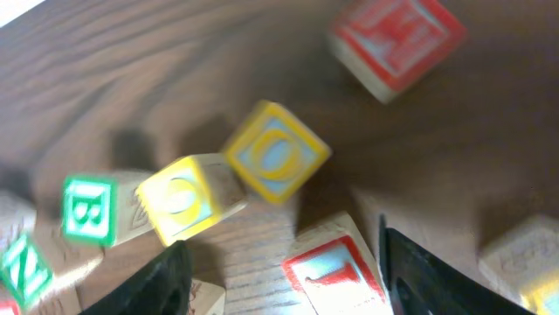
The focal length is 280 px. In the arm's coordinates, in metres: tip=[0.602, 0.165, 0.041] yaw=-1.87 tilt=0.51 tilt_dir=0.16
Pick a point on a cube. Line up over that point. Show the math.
Cube: pixel (106, 220)
Going straight down, the gripper lands at: (295, 235)
Gap right in the picture ≈ -0.081 m
Gap up in the picture ≈ 0.006 m
Picture right, in the arm's axes = (cos(yaw), sin(yaw)) = (cos(-1.87), sin(-1.87)) = (-0.295, -0.956)
Picture up, in the arm's axes = (-sin(yaw), cos(yaw)) = (0.956, -0.295)
Move = gap right * picture right + gap up * picture up = -0.081 * (-0.295, -0.956) + 0.006 * (0.956, -0.295) = (0.030, 0.076) m
Goal = tip + move = (0.602, 0.165) + (0.030, 0.076) = (0.632, 0.241) m
Distance to move = sqrt(0.030^2 + 0.076^2) = 0.082 m
Lined up already (within 0.02 m)? 0.082 >= 0.02, so no
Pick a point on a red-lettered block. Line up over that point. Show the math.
Red-lettered block: pixel (396, 35)
Going straight down, the gripper lands at: (295, 235)
Gap right in the picture ≈ 0.039 m
Gap up in the picture ≈ 0.076 m
Picture right, in the arm's axes = (cos(yaw), sin(yaw)) = (cos(-1.87), sin(-1.87)) = (-0.295, -0.956)
Picture up, in the arm's axes = (-sin(yaw), cos(yaw)) = (0.956, -0.295)
Move = gap right * picture right + gap up * picture up = 0.039 * (-0.295, -0.956) + 0.076 * (0.956, -0.295) = (0.061, -0.060) m
Goal = tip + move = (0.602, 0.165) + (0.061, -0.060) = (0.663, 0.105) m
Distance to move = sqrt(0.061^2 + (-0.060)^2) = 0.086 m
Lined up already (within 0.02 m)? 0.086 >= 0.02, so no
